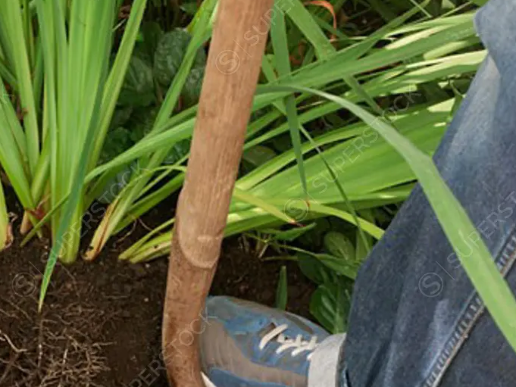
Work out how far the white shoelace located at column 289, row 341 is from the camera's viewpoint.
1.44 metres
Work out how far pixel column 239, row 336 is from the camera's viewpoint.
1.45 metres
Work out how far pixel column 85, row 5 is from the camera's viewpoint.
1.28 metres
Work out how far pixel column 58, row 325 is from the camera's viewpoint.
1.43 metres
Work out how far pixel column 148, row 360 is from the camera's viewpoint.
1.45 metres
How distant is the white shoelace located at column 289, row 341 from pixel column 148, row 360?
0.15 metres
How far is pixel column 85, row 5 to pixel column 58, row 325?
0.32 metres
